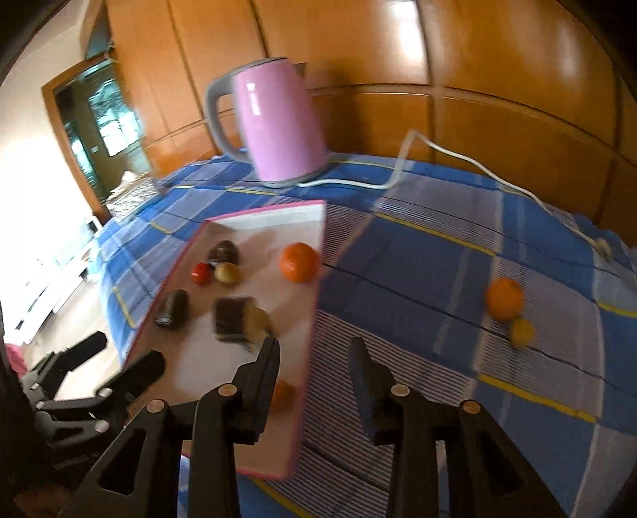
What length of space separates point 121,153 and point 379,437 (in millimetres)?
4802

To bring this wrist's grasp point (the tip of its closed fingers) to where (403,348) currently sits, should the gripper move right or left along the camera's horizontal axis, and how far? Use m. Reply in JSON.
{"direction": "right", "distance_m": 0.073}

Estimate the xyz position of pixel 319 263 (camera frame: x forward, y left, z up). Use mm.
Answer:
(224, -6, 14)

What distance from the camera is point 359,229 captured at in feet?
0.980

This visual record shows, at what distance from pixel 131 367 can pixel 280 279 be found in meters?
0.178

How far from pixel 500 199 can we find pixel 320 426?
0.391 meters

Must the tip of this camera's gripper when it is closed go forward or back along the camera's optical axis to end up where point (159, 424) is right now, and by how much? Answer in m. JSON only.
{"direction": "back", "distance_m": 0.074}

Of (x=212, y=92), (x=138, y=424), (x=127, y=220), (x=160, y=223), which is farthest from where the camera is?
(x=127, y=220)

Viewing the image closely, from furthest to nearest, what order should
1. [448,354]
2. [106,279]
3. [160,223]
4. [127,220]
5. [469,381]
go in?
[127,220], [160,223], [106,279], [448,354], [469,381]

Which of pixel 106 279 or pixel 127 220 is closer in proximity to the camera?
pixel 106 279

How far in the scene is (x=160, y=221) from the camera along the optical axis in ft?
1.624

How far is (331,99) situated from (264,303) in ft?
1.548

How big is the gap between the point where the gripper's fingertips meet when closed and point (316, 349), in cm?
7.4

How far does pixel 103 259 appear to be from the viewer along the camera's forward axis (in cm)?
45.3

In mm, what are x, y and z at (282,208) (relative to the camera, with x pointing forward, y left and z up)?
(317, 41, 94)

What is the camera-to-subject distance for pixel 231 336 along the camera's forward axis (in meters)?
0.159

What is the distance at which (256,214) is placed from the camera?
328mm

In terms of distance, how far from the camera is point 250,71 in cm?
28.1

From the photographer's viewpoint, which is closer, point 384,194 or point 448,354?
point 448,354

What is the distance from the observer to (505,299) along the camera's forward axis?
167 millimetres

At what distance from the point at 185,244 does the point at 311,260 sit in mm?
263

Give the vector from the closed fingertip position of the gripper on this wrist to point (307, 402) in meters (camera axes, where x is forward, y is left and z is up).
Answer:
(0.039, 0.006, -0.057)

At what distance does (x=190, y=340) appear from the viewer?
0.226m

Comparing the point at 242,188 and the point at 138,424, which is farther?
the point at 242,188

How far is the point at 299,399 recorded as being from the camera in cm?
14.2

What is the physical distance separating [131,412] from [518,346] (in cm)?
37.3

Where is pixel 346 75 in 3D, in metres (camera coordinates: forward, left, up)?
(0.374, -0.067, 0.417)
